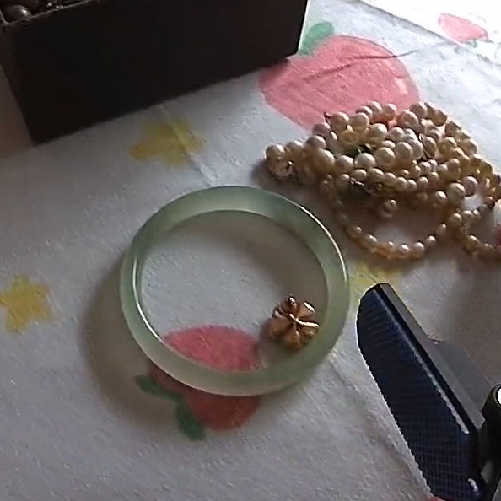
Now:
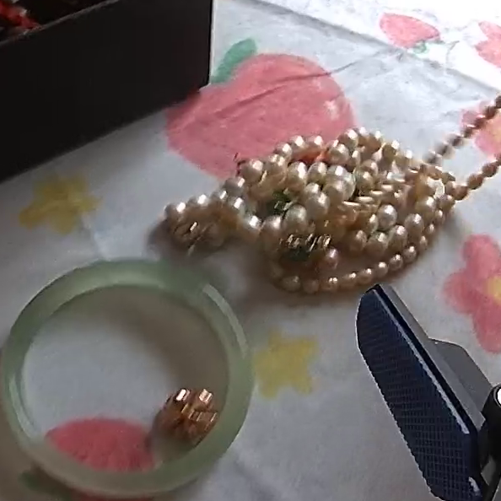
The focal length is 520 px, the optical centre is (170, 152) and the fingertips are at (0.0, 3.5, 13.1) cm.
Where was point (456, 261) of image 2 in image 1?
out of view
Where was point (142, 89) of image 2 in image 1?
[241, 50]
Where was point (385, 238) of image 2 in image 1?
[445, 195]
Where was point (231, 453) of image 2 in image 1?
[330, 360]
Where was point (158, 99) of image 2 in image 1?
[254, 61]
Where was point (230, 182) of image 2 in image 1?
[322, 131]
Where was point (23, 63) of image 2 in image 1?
[136, 14]
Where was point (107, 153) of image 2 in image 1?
[207, 103]
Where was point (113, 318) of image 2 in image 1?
[222, 238]
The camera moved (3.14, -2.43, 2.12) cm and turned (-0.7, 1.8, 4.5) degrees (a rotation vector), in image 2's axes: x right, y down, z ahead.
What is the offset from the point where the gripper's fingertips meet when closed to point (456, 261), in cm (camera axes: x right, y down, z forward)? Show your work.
Match in image 1: out of view, so can't triangulate
Estimated depth ≈ 15.8 cm
Right of the camera ≈ 9.9 cm
Down from the camera ≈ 3.8 cm
Offset = (right, down, depth) − fingertips = (9.9, 3.8, 15.8) − (0.0, 3.5, 13.1) = (9.9, 0.3, 2.7) cm
Between the fingers? no
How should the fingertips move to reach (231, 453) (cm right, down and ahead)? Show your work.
Match in image 1: (330, 360)
Lens distortion: too large to triangulate
Estimated depth ≈ 12.2 cm
Right of the camera ≈ 1.6 cm
Down from the camera ≈ 8.1 cm
Offset = (right, down, depth) − fingertips = (1.6, 8.1, 12.2) − (0.0, 3.5, 13.1) = (1.6, 4.6, -0.9) cm
Between the fingers? no
